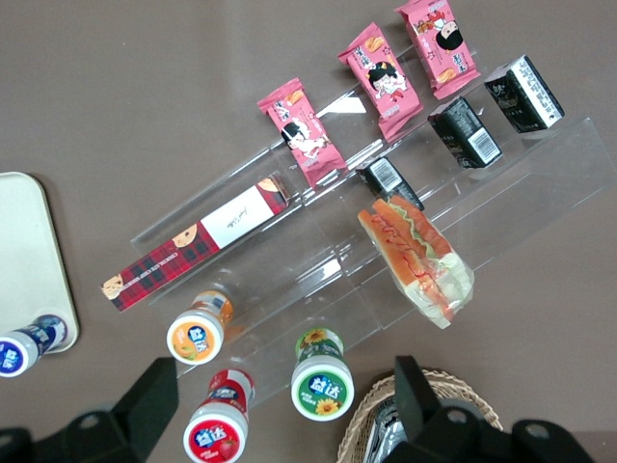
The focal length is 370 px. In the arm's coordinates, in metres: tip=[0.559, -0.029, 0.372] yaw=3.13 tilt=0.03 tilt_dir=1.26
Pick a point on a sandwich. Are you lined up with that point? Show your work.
Sandwich: at (416, 259)
Going straight down, the gripper lands at: (309, 228)
Gap right in the picture ≈ 0.091 m
Gap up in the picture ≈ 0.008 m (measured in the arm's xy plane; from this camera angle, the point appears below the landing spot)
Picture right, in the arm's axes = (cos(yaw), sin(yaw)) = (cos(3.13), sin(3.13)) = (-1.000, 0.012)
Picture up, in the arm's axes = (-sin(yaw), cos(yaw)) = (-0.012, -1.000)
Move = gap right × picture right + gap up × picture up = 0.091 × (-1.000, 0.012) + 0.008 × (-0.012, -1.000) = (-0.091, -0.007) m
Target = tip + move = (0.559, -0.029) + (-0.091, -0.007) = (0.468, -0.036) m
Length of the move = √((-0.091)² + (-0.007)²) = 0.091 m
Lined up (within 0.02 m)? 0.091 ≥ 0.02, so no
